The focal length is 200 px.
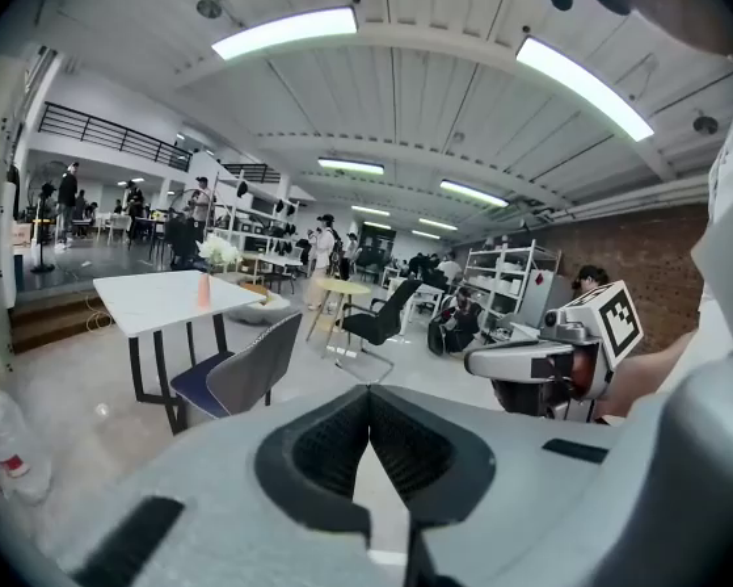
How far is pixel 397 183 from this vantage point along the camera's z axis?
4.098 m

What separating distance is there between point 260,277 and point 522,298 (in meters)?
4.377

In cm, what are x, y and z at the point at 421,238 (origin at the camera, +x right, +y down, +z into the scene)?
(139.7, -139.4, 479.8)

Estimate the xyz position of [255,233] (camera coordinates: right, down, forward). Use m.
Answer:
(-2.153, -1.158, 3.420)

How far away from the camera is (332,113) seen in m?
2.064

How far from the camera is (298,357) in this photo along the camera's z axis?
5.885ft

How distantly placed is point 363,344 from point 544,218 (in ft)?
12.365

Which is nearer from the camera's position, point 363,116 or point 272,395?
point 272,395

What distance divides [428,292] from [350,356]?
1.754 metres

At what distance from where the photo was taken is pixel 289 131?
2.632 m

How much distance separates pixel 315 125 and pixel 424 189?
2729mm

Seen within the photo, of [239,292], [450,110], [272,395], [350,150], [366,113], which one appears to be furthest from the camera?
[350,150]

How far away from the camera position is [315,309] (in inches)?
123.95

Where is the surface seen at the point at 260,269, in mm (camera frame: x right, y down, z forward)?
(-1851, -405, 3186)

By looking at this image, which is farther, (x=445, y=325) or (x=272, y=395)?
(x=445, y=325)

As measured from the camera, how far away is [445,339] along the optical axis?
2479 millimetres

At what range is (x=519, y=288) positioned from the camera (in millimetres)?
2820

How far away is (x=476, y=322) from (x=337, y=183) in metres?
4.295

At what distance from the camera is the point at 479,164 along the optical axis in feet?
8.159

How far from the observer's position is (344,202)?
4.826m

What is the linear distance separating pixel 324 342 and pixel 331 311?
1.011m

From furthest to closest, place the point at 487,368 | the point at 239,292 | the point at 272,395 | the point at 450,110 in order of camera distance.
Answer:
the point at 450,110, the point at 272,395, the point at 239,292, the point at 487,368

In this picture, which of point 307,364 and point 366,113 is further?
point 366,113
